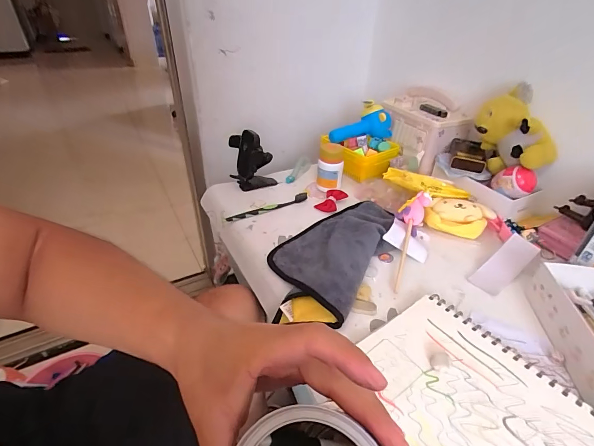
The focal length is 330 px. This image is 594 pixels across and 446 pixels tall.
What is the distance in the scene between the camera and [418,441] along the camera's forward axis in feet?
1.041

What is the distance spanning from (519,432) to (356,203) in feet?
1.384

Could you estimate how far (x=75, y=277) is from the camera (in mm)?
270

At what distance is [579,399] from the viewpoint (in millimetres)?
339

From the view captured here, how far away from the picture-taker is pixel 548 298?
1.407 feet

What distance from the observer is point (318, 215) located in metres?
0.626

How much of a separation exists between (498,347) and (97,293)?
0.425 meters

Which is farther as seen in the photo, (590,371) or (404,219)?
(404,219)

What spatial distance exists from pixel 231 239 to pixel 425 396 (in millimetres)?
385

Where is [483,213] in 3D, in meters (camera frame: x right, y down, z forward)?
(0.321, -0.016, 0.572)

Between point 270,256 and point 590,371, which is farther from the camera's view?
point 270,256

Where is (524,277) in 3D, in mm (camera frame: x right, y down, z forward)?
(341, 81, 498)

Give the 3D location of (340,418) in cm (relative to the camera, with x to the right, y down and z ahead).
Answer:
(2.1, 9.3, 15.8)

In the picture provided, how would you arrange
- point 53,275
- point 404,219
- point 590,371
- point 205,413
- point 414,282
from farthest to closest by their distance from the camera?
point 404,219, point 414,282, point 590,371, point 53,275, point 205,413

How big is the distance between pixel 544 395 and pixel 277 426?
1.086 feet

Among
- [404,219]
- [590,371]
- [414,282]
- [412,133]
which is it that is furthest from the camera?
[412,133]

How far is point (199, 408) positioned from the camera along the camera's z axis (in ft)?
0.633

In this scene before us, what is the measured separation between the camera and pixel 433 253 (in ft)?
1.786

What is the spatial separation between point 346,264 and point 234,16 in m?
0.533

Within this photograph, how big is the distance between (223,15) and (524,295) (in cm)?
73.5

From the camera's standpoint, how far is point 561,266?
452 millimetres

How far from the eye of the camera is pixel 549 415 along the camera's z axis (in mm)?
332

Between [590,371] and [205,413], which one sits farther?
[590,371]
